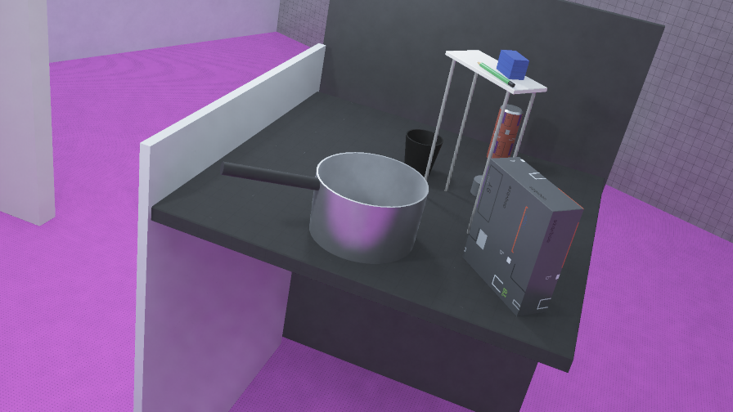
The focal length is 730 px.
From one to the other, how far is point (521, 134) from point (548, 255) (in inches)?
11.16

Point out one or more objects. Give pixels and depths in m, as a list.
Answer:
- pot (353, 219): 1.210 m
- box (521, 235): 1.166 m
- block (512, 64): 1.274 m

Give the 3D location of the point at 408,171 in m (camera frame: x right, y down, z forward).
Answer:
(0.078, -0.064, 1.348)

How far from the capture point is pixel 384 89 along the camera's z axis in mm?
1894

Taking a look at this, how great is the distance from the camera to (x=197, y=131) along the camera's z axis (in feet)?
4.467

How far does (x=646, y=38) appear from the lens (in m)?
1.626

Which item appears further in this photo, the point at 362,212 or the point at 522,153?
the point at 522,153

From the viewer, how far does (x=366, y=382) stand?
2.255 metres

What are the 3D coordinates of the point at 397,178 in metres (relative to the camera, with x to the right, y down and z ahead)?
(0.058, -0.051, 1.369)

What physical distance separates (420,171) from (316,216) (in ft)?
1.214

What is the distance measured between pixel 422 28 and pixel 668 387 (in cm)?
155.2

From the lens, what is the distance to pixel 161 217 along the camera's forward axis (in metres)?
1.292

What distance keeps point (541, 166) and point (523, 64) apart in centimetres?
50.8

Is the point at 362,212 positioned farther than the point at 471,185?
No

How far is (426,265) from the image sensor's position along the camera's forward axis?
1279 millimetres

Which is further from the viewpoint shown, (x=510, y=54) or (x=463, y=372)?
(x=463, y=372)

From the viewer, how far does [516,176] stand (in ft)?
3.867

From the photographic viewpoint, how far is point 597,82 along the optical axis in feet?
5.586
